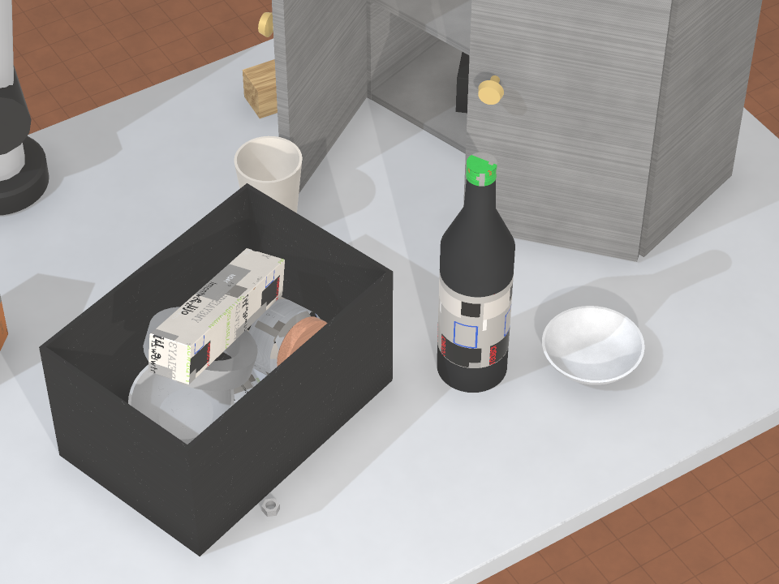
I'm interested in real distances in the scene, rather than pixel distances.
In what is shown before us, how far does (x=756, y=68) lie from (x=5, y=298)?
1950mm

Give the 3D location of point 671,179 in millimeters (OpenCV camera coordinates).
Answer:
(313, -125, 2242)

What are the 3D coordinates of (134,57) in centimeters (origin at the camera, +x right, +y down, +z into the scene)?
(-48.1, -44.1, 380.7)

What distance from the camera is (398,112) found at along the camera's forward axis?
8.043 ft

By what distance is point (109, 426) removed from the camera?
1.972 metres

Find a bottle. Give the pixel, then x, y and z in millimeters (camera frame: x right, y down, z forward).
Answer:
(475, 286), at (87, -5, 2035)

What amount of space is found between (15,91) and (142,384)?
42.4 centimetres

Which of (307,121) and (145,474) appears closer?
(145,474)

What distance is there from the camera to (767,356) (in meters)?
2.192

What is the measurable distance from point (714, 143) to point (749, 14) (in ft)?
0.564

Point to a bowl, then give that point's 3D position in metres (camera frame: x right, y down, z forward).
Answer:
(593, 345), at (0.222, 0.058, 2.197)

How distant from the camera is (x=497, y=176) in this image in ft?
7.371

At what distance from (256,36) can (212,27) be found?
0.295 feet

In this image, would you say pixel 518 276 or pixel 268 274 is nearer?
pixel 268 274

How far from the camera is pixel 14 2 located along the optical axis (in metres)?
3.919

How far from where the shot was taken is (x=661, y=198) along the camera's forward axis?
2247 millimetres

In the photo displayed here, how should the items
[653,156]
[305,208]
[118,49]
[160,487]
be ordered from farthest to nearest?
[118,49]
[305,208]
[653,156]
[160,487]

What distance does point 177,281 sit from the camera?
6.911ft

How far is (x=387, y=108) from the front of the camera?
96.94 inches
